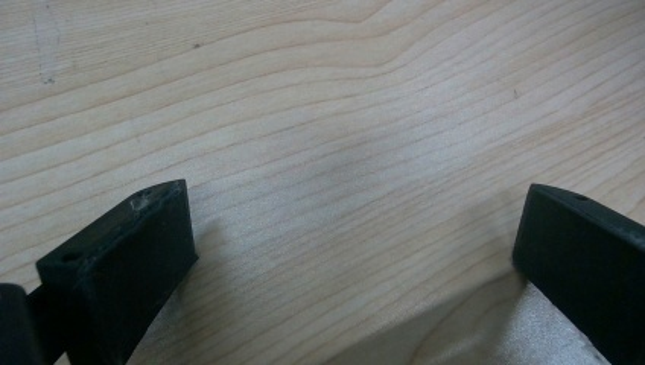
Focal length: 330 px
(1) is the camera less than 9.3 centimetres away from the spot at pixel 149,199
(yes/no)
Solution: yes
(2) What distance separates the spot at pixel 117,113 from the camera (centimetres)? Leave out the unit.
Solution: 11.5
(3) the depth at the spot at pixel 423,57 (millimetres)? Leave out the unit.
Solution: 127
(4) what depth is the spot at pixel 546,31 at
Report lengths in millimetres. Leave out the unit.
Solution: 134
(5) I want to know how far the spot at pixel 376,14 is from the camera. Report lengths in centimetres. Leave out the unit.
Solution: 13.7
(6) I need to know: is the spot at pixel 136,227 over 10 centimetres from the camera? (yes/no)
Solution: no
